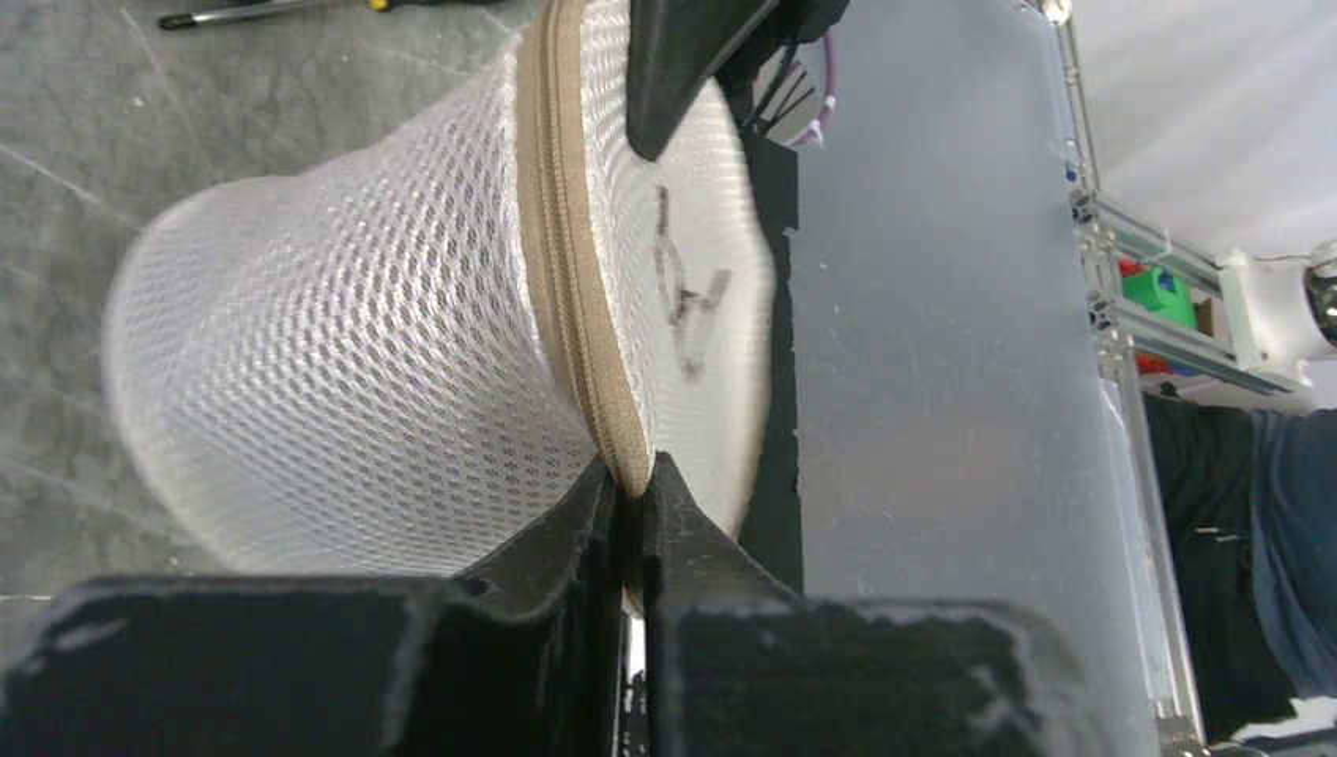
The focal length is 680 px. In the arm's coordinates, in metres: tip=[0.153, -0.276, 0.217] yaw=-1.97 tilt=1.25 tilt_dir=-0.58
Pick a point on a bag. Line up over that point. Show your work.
Bag: at (453, 311)
Going straight down, the gripper lands at: (447, 537)
Error right in the image ≈ -0.043 m
Error up in the image ≈ 0.025 m
Image right, in the arm's axes = (cos(yaw), sin(yaw)) = (cos(-1.97), sin(-1.97)) = (-0.389, -0.921)
Image up, in the arm's axes = (-sin(yaw), cos(yaw)) = (0.921, -0.389)
Move = error right * image right + error up * image up = -0.043 * (-0.389, -0.921) + 0.025 * (0.921, -0.389) = (0.040, 0.030) m
Goal = tip + move = (0.153, -0.276) + (0.040, 0.030) = (0.193, -0.246) m
Distance to move = sqrt(0.040^2 + 0.030^2) = 0.050 m
Lined up to begin with (within 0.02 m)? 0.050 >= 0.02, so no
